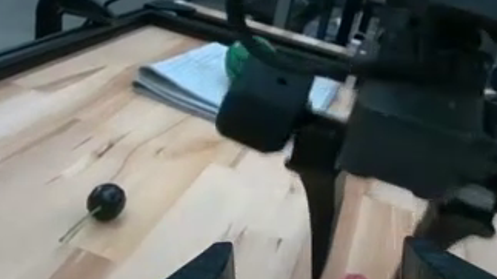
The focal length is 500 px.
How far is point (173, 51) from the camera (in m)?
0.647
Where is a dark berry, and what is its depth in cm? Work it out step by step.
Pixel: (105, 199)
Edges: (92, 215), (119, 188)
Size in pixels = sqrt((119 - 92)**2 + (215 - 188)**2) = 38 px
Actual size ~ 2.5 cm
Depth = focal length * actual size / size in pixels = 500 * 2.5 / 38 = 32.9 cm
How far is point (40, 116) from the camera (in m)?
0.434
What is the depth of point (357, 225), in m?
0.394
